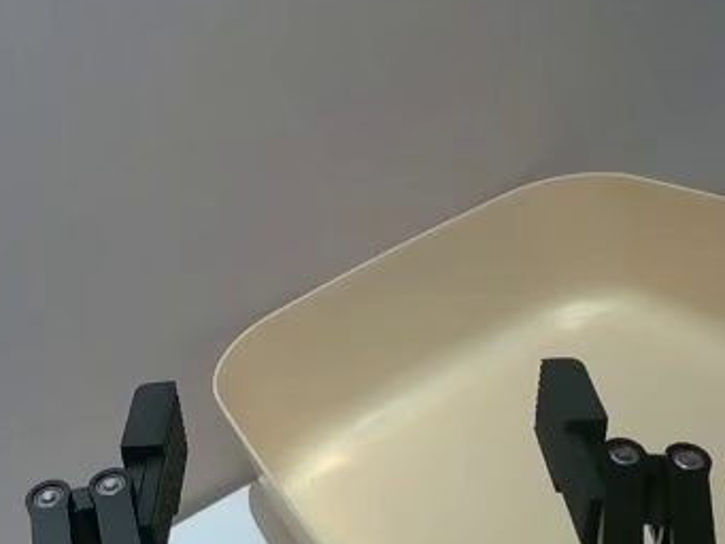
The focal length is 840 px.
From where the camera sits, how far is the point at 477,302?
0.465 m

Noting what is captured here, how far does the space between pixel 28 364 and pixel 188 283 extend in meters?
0.079

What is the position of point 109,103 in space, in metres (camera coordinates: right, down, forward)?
(-0.107, -0.071, 0.345)

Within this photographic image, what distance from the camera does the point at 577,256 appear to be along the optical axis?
1.565 ft

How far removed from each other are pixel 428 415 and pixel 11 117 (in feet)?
0.812

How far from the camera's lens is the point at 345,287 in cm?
42.9

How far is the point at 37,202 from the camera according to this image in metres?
0.343

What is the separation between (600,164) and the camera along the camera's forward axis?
49.5 cm

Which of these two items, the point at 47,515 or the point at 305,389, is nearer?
the point at 47,515

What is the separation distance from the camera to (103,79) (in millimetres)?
340

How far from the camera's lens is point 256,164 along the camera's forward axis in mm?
388

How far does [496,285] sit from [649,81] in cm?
15.3

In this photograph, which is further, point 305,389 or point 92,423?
point 305,389

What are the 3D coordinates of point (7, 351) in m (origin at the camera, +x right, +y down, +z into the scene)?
(-0.154, 0.034, 0.356)

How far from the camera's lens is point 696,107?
0.518 m

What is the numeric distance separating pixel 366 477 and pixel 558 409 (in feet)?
0.812
